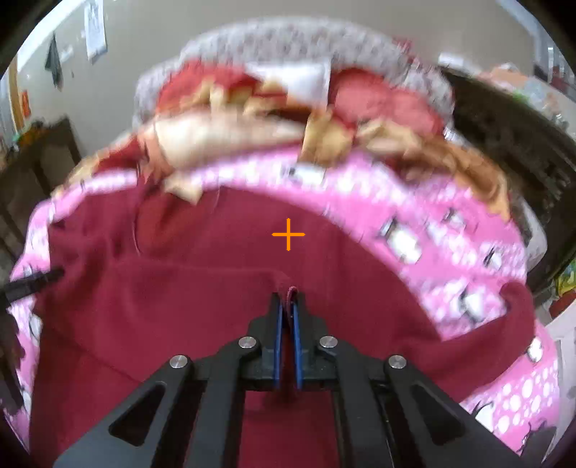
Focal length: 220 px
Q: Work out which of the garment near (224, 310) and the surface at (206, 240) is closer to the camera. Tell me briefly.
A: The garment near (224, 310), it seems.
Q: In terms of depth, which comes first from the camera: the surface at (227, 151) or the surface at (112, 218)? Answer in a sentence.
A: It looks like the surface at (112, 218) is nearer.
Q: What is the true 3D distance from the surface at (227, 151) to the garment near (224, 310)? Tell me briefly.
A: Roughly 198 mm in a straight line.
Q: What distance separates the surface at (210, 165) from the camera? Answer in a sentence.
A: I'd estimate 250 mm.
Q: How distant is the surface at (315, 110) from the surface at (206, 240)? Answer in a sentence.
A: The distance is about 215 mm.
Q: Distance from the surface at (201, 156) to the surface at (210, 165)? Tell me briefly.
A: About 18 mm apart.
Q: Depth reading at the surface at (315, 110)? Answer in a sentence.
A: The depth is 252 mm.
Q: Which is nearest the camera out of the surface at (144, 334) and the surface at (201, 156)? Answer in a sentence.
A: The surface at (144, 334) is the nearer one.
